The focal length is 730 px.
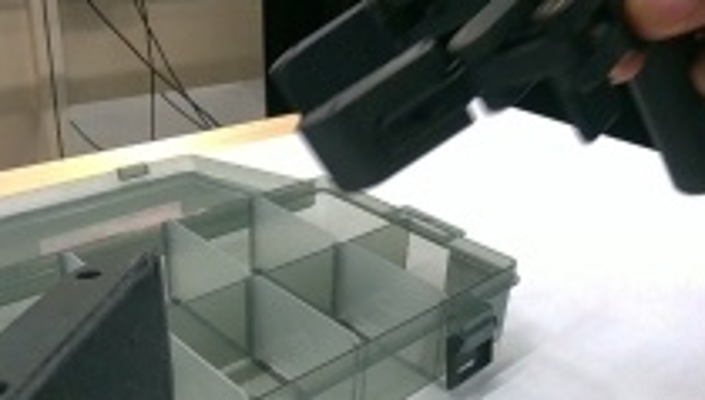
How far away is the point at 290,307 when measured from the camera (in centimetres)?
28.4

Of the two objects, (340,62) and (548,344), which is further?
(548,344)

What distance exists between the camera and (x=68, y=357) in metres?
0.07

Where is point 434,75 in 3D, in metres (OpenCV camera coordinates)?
(0.020, -0.030, 0.179)

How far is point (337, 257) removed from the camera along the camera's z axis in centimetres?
32.9

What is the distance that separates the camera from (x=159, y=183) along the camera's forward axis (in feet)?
1.56

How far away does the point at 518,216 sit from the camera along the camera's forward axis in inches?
18.85

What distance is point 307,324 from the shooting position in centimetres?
28.0

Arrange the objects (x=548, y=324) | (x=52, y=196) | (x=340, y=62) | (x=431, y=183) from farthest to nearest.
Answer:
(x=431, y=183) → (x=52, y=196) → (x=548, y=324) → (x=340, y=62)

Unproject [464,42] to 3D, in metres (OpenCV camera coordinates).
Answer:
(0.027, -0.037, 0.172)

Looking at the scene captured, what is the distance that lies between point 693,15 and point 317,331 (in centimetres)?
16.9

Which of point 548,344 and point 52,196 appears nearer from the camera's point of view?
point 548,344

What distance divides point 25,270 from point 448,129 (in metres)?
0.20

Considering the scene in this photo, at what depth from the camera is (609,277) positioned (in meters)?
0.40

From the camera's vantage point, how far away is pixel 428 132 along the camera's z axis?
0.18 metres

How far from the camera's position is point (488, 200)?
506 mm

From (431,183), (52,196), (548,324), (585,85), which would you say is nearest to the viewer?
(585,85)

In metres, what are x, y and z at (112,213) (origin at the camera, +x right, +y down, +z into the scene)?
(-0.142, 0.008, 0.440)

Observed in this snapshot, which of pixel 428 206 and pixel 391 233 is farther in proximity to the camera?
pixel 428 206

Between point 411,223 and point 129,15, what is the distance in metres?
0.90

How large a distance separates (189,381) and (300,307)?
51 mm

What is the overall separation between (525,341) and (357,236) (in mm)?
94
